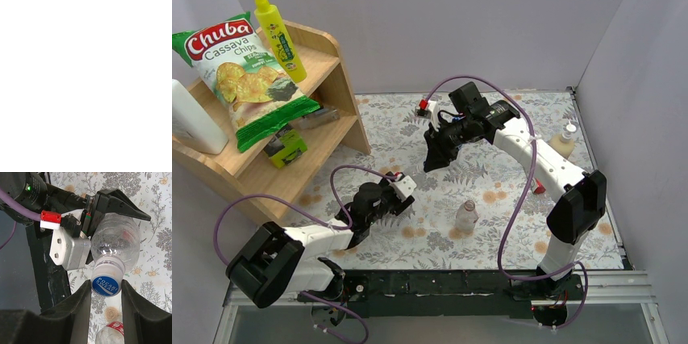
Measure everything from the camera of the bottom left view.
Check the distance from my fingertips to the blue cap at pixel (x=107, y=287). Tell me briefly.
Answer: Looks like 12 millimeters.
